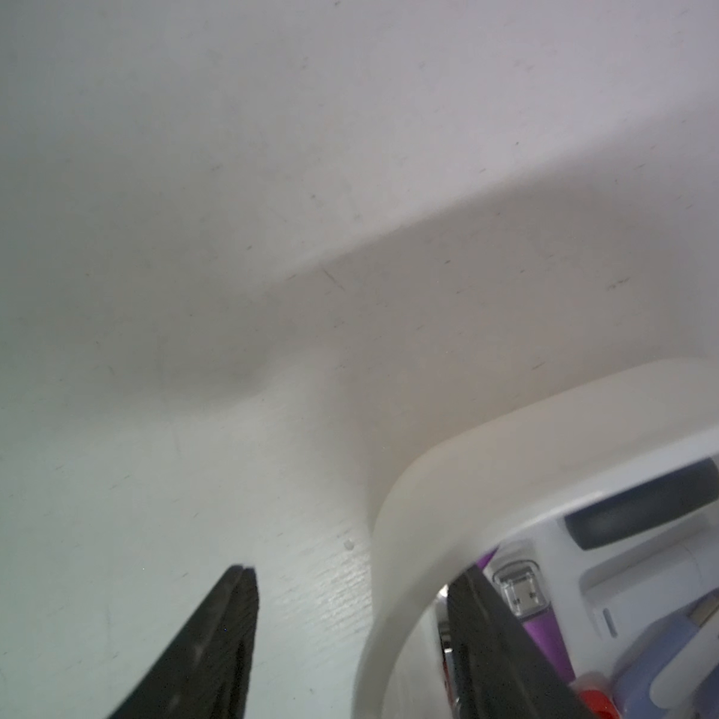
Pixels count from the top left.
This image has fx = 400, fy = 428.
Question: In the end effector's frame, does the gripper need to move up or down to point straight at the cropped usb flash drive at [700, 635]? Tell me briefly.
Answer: Shift down.

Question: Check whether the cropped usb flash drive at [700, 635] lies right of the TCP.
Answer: yes

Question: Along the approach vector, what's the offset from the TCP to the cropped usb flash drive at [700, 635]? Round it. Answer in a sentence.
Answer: Along the tool axis, the cropped usb flash drive at [700, 635] sits beyond the tool tip by 1 in.

